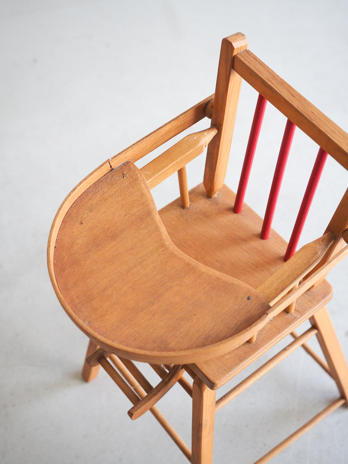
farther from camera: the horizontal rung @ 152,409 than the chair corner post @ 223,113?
yes

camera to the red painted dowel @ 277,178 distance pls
The camera is separated from the red painted dowel @ 277,178 by 91.7 centimetres.

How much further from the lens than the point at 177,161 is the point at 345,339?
From the camera, the point at 345,339 is more distant than the point at 177,161 by 34.4 centimetres.

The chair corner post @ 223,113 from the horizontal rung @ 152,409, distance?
The real-world distance between the chair corner post @ 223,113 and the horizontal rung @ 152,409 is approximately 40.0 centimetres.

